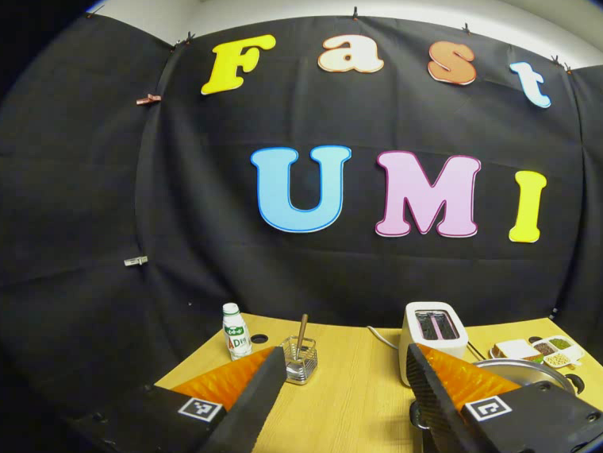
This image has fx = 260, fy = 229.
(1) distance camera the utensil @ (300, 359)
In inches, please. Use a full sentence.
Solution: The utensil @ (300, 359) has a depth from the camera of 19.1in.
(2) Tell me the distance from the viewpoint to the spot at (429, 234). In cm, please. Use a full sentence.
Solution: The depth of the spot at (429, 234) is 73.8cm.
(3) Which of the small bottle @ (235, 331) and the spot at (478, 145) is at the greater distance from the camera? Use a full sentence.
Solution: Ranking the small bottle @ (235, 331) and the spot at (478, 145) by depth, the farther comes out as the spot at (478, 145).
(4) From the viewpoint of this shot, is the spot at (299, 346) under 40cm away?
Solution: nope
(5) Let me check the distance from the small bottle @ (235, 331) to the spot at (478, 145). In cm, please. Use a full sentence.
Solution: The 3D distance between the small bottle @ (235, 331) and the spot at (478, 145) comes to 97.6cm.
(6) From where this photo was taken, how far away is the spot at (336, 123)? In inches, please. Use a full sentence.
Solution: Looking through the camera, the spot at (336, 123) is about 31.2in away.
